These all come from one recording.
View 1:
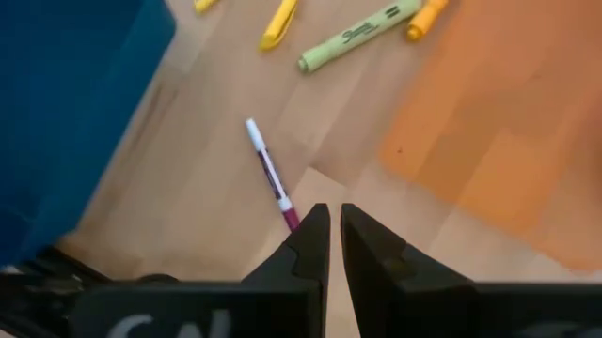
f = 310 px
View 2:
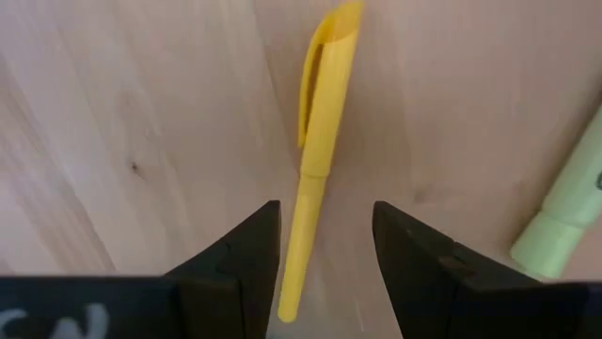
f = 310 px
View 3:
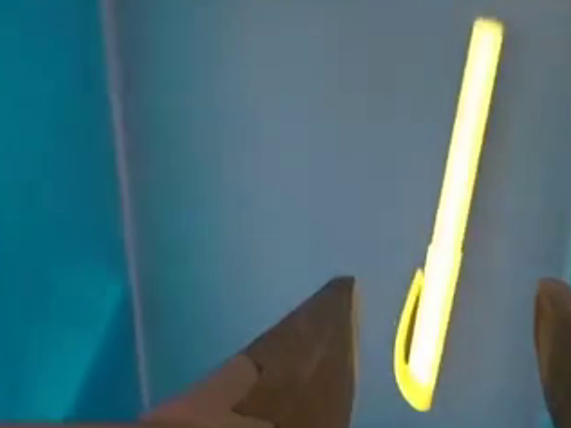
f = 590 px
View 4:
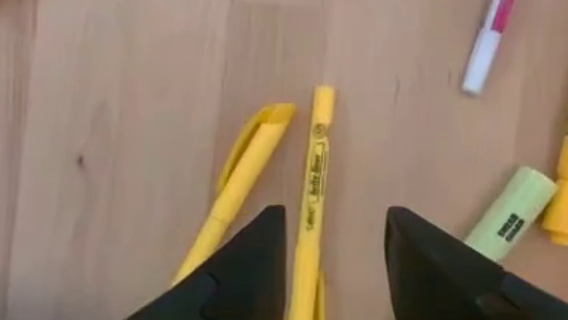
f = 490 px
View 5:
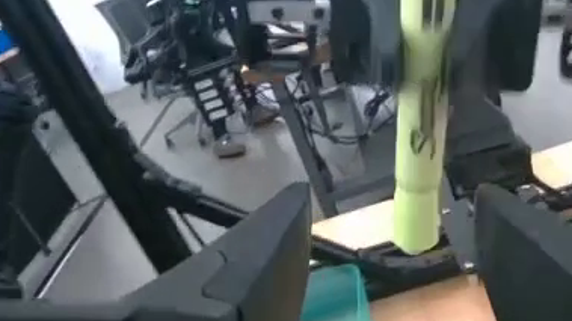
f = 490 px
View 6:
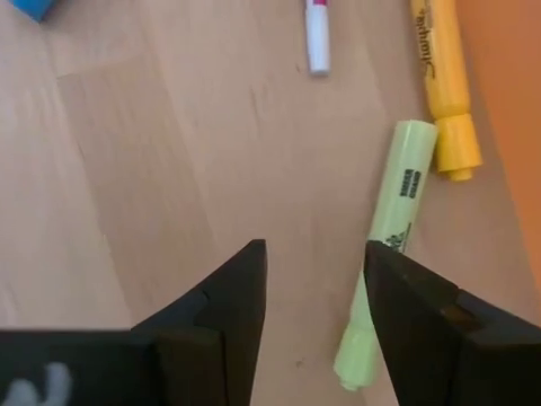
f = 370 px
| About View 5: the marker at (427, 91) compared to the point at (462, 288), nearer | The marker at (427, 91) |
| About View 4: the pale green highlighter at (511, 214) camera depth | 0.212 metres |
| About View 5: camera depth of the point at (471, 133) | 0.483 metres |
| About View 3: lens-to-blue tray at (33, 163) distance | 0.198 metres |
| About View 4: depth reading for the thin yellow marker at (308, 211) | 0.227 metres |
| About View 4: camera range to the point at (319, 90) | 0.228 metres |
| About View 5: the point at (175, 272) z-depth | 0.070 metres |
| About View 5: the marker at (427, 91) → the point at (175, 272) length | 0.109 metres |
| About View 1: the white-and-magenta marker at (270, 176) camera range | 0.283 metres |
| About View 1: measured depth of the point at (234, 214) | 0.292 metres |
